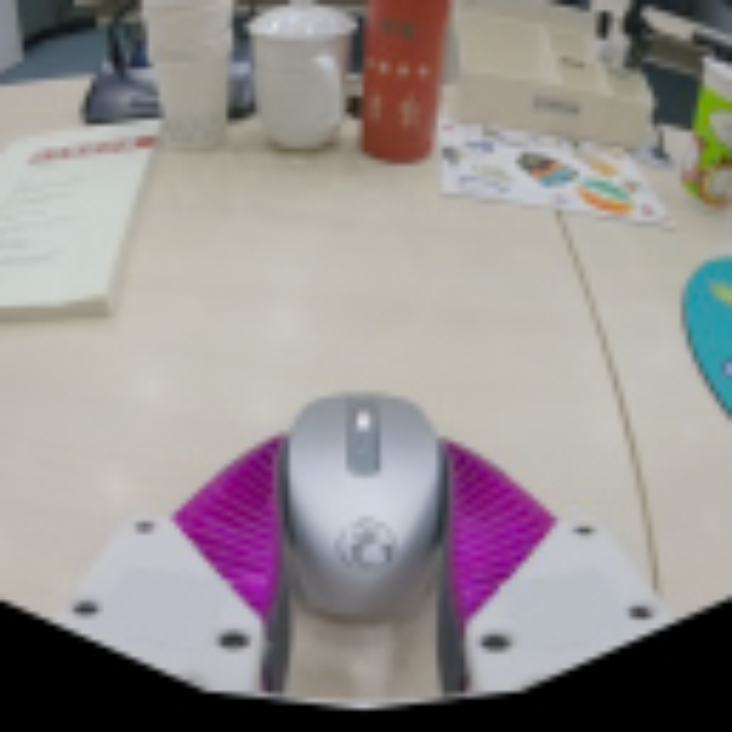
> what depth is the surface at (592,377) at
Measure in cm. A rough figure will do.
I'd estimate 25cm.
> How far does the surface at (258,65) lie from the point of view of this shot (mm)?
Roughly 330mm from the viewpoint.
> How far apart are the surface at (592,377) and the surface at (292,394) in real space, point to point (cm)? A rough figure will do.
Straight line: 16cm.
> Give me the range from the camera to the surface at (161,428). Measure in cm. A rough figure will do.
It's 22cm away.
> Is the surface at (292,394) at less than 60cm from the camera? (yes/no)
Yes
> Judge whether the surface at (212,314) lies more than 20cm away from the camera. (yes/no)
Yes
